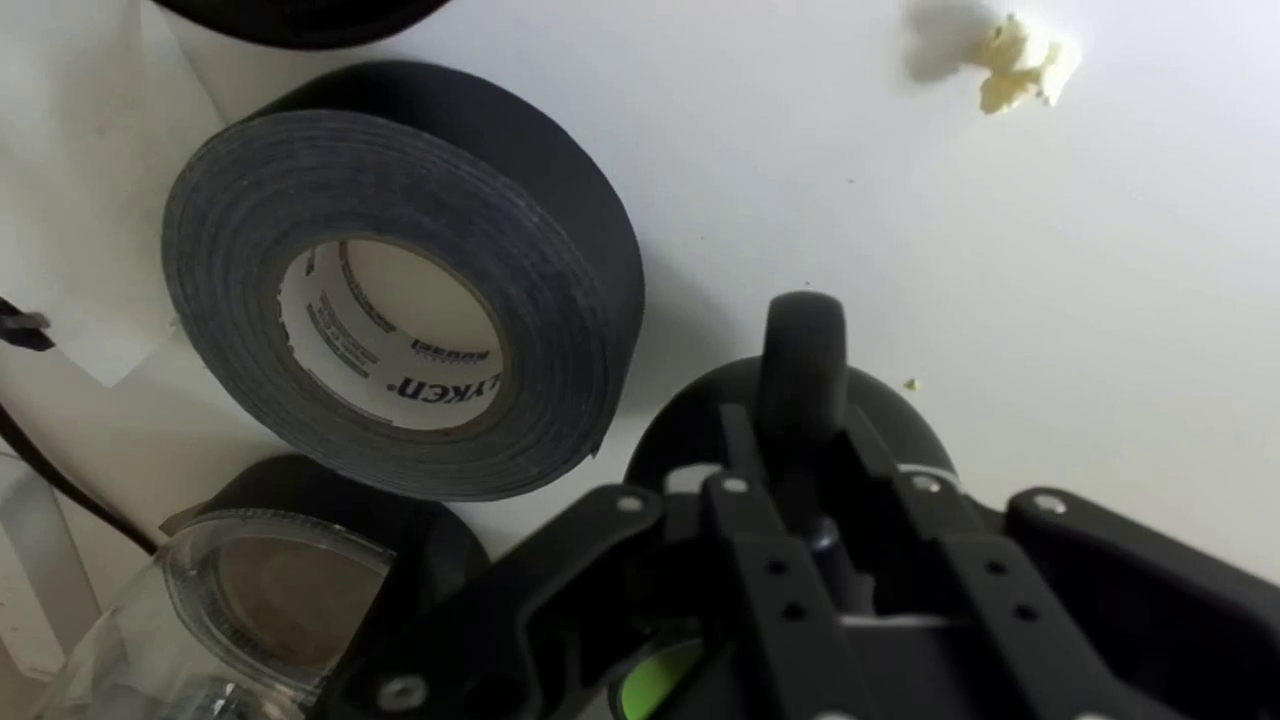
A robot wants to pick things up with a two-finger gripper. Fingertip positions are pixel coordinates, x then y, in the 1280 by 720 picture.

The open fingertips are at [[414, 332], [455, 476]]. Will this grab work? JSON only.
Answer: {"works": true}

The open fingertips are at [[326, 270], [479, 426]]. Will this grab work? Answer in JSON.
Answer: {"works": false, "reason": "too_narrow"}

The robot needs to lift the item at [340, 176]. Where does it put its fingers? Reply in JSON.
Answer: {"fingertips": [[197, 126], [369, 249]]}

